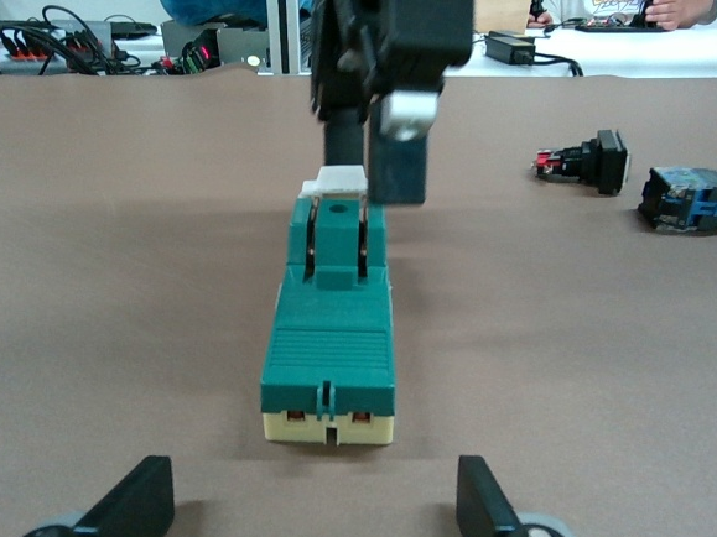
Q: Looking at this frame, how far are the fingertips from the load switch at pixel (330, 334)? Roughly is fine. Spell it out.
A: five centimetres
